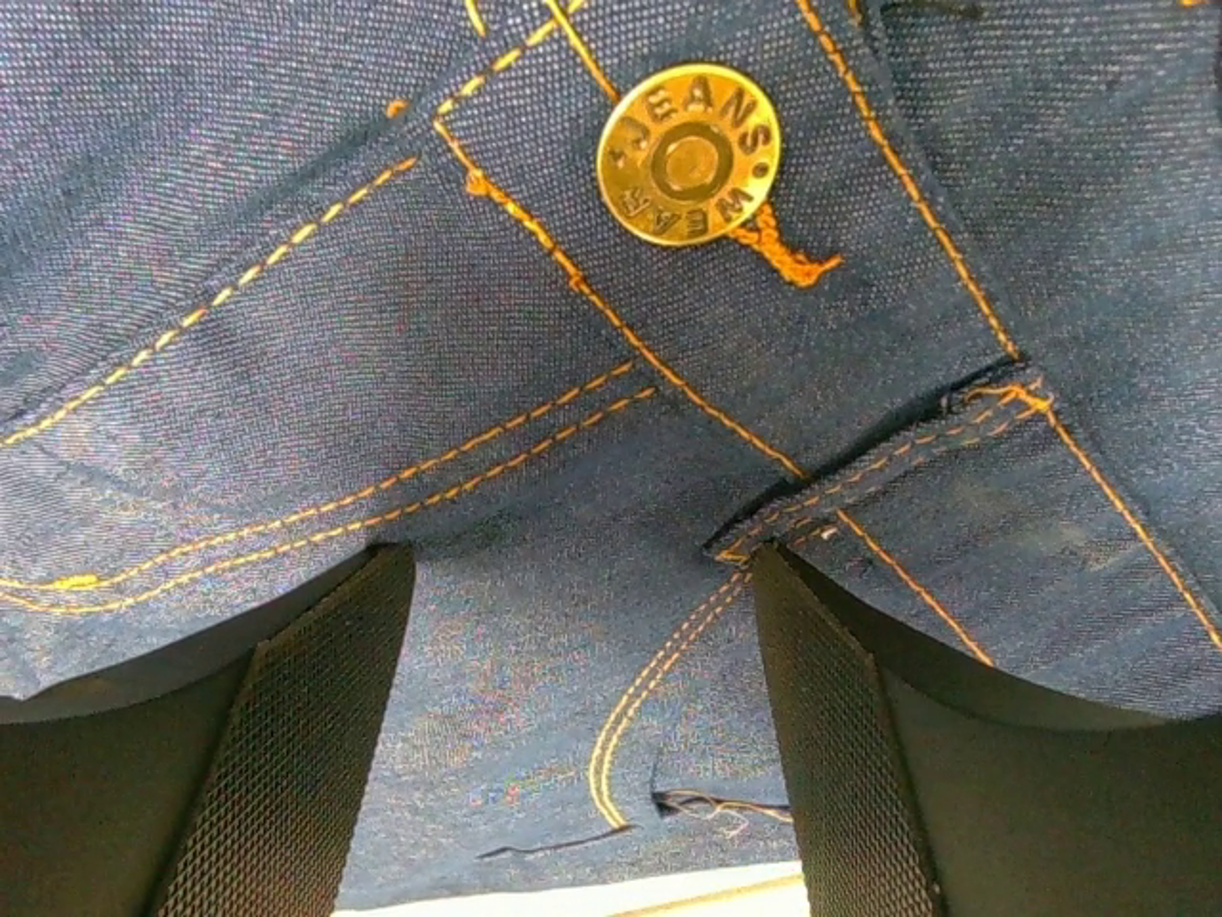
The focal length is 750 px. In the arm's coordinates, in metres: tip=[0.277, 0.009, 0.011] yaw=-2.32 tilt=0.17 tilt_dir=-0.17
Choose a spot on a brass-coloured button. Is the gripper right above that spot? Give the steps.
Brass-coloured button: pixel (688, 155)
Going straight down, the gripper lands at: (579, 553)
Offset right in the picture ≈ 0.016 m
Offset up in the picture ≈ 0.079 m
Picture right, in the arm's axes = (cos(yaw), sin(yaw)) = (cos(-2.32), sin(-2.32)) = (-0.681, -0.732)
Picture up, in the arm's axes = (-sin(yaw), cos(yaw)) = (0.732, -0.681)
Move = offset right × picture right + offset up × picture up = 0.016 × (-0.681, -0.732) + 0.079 × (0.732, -0.681) = (0.047, -0.066) m
Target = tip + move = (0.277, 0.009) + (0.047, -0.066) = (0.324, -0.057) m
Distance to move = √(0.047² + (-0.066)²) = 0.081 m
Lined up (within 0.02 m)? 0.081 ≥ 0.02, so no
